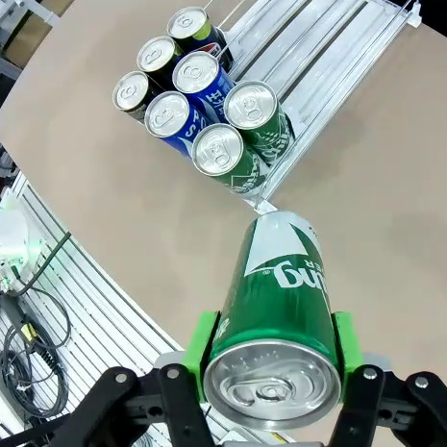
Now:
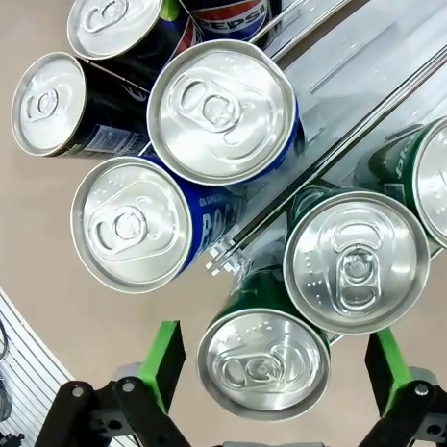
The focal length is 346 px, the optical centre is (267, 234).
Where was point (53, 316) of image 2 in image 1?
[116, 250]
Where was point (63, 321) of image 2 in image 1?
[123, 252]
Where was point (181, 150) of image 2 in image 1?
[184, 86]
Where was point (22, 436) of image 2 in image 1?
hidden
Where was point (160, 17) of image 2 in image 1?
[174, 54]
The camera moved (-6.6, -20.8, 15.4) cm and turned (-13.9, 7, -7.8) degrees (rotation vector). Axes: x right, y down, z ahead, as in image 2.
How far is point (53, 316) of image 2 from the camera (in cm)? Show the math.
Match in image 1: (116, 250)
Lens distortion: too large to triangulate
Depth ≈ 29.5 cm
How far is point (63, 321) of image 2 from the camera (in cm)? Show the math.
Match in image 1: (123, 252)
Lens distortion: too large to triangulate
Depth ≈ 29.5 cm
